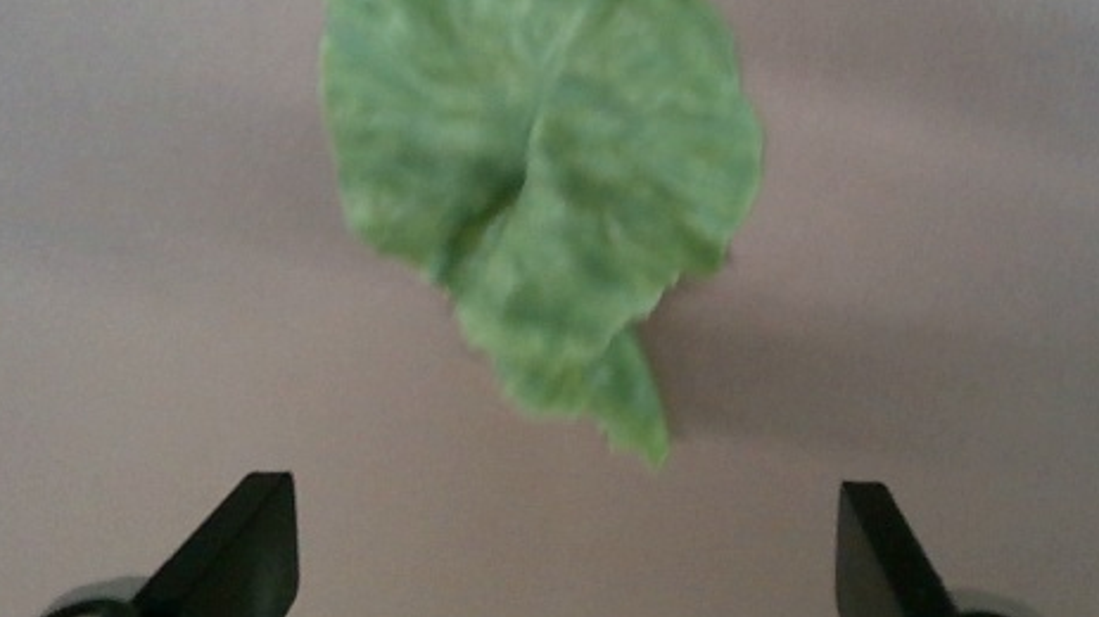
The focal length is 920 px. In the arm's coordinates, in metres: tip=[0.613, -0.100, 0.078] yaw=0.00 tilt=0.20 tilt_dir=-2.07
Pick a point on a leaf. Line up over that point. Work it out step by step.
Leaf: pixel (542, 122)
Spot straight below the gripper: (617, 336)
Gap right in the picture ≈ -0.017 m
Gap up in the picture ≈ 0.057 m
Picture right, in the arm's axes = (cos(yaw), sin(yaw)) = (cos(0.00), sin(0.00)) = (1.000, 0.000)
Picture up, in the arm's axes = (-sin(yaw), cos(yaw)) = (0.000, 1.000)
Move = gap right × picture right + gap up × picture up = -0.017 × (1.000, 0.000) + 0.057 × (0.000, 1.000) = (-0.017, 0.057) m
Goal = tip + move = (0.613, -0.100) + (-0.017, 0.057) = (0.596, -0.043) m
Distance to move = √((-0.017)² + 0.057²) = 0.059 m
Lined up before moving (within 0.02 m)? 0.059 ≥ 0.02, so no
